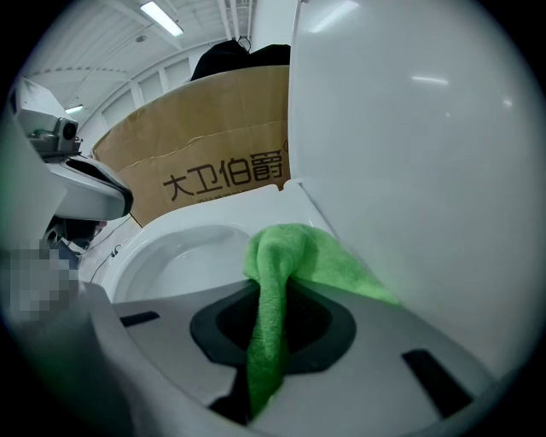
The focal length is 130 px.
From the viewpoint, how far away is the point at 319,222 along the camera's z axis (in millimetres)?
147

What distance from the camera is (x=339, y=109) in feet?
0.261

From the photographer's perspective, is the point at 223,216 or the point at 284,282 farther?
the point at 223,216

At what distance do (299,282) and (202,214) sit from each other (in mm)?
215

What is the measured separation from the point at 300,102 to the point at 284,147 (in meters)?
0.165

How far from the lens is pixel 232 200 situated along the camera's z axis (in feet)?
0.799

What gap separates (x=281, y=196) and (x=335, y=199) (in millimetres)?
103

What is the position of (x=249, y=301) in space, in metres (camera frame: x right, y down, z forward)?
(-0.018, 0.058, 0.075)

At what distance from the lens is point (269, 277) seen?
8.9 cm

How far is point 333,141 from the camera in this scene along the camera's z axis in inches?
3.92

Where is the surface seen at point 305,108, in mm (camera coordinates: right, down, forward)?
(36, -130, 131)

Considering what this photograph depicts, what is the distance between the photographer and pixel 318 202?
0.160 meters

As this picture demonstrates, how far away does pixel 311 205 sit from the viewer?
0.170 meters

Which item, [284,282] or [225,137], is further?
[225,137]

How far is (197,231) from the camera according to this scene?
8.78 inches

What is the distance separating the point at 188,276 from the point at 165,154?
307mm

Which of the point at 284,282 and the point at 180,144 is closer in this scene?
the point at 284,282
